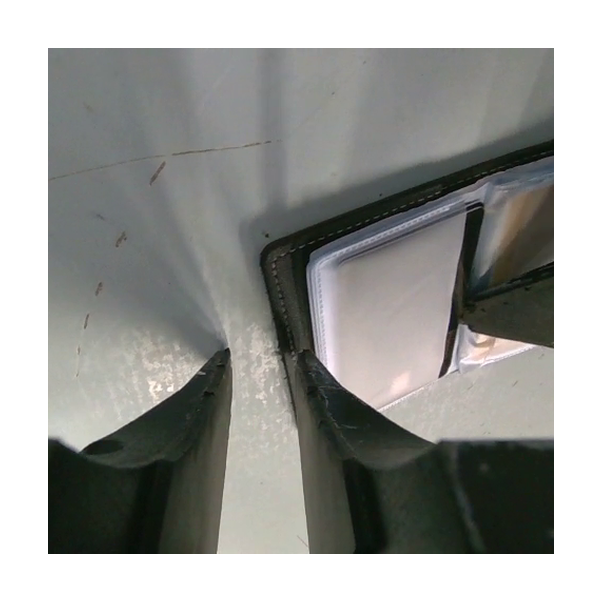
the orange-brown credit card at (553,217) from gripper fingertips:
109 mm
